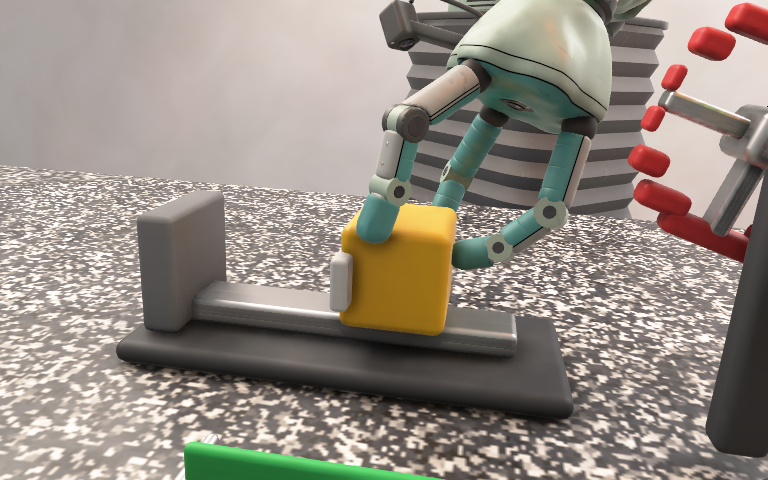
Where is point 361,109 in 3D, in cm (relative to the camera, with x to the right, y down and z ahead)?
(-7.9, -45.7, 212.1)

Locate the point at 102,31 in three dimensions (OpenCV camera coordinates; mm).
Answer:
(-1022, -757, 2197)

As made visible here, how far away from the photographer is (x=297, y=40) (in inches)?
82.30

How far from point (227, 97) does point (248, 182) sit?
0.316 metres

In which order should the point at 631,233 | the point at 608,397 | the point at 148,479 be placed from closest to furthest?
1. the point at 148,479
2. the point at 608,397
3. the point at 631,233

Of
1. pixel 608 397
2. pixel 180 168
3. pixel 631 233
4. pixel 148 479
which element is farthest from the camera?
pixel 180 168

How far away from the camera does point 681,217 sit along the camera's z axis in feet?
0.956

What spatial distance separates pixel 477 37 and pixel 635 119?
777mm

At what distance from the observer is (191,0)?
2112 mm

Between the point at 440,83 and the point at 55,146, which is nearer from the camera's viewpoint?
the point at 440,83

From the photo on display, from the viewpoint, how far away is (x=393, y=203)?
30.7cm

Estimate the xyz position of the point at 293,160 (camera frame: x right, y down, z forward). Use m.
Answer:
(-0.331, -0.291, 2.214)

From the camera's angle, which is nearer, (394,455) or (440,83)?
(394,455)

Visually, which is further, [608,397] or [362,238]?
[608,397]

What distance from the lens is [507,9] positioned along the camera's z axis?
323 mm

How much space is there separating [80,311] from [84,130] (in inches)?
85.55

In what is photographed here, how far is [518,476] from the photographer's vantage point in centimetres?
27.3

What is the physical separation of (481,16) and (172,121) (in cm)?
209.3

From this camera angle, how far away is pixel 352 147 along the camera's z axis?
2.164 metres

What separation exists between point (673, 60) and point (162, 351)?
1.986 meters

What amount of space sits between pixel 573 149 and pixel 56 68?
7.960 feet

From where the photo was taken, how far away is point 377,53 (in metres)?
2.058

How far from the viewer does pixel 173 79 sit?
7.230 ft
